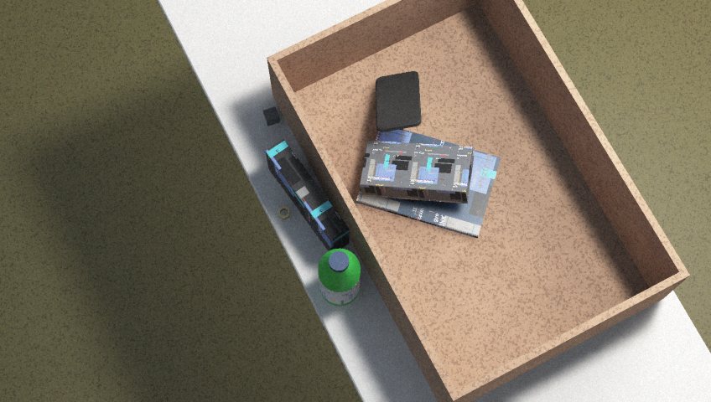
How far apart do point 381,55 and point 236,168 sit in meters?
0.956

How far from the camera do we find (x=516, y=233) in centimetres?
210.7

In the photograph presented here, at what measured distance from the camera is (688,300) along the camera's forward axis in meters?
2.990

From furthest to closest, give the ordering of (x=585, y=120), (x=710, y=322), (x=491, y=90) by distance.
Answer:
1. (x=710, y=322)
2. (x=491, y=90)
3. (x=585, y=120)

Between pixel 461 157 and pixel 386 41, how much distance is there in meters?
0.252

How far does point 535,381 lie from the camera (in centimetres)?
204.3

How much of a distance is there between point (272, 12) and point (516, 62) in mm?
424

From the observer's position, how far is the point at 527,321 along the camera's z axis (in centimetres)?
206.6

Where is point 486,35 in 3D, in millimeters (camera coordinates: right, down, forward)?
(223, -282, 2203)

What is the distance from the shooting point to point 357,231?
1973 mm

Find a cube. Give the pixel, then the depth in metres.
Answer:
[271, 115], 2.141 metres

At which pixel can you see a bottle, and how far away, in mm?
(339,276), 1936 mm

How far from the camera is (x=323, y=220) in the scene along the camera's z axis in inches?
79.19

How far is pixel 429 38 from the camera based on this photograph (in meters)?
2.202

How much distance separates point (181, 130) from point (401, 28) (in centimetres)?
107.7

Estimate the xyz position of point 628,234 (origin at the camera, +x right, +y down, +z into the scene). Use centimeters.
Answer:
(43.3, 5.3, 205.5)

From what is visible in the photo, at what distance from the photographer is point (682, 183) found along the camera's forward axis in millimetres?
3069

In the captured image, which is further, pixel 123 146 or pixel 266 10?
pixel 123 146

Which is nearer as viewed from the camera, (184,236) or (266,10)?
(266,10)
